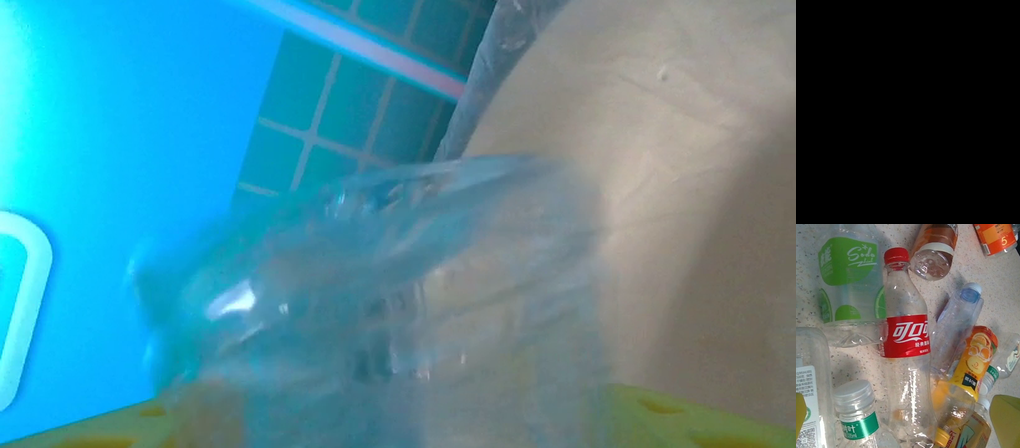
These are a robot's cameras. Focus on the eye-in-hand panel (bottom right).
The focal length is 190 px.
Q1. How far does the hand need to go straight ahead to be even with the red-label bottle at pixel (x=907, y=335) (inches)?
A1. Approx. 4.5 in

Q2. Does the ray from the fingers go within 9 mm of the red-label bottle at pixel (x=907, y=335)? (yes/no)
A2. No

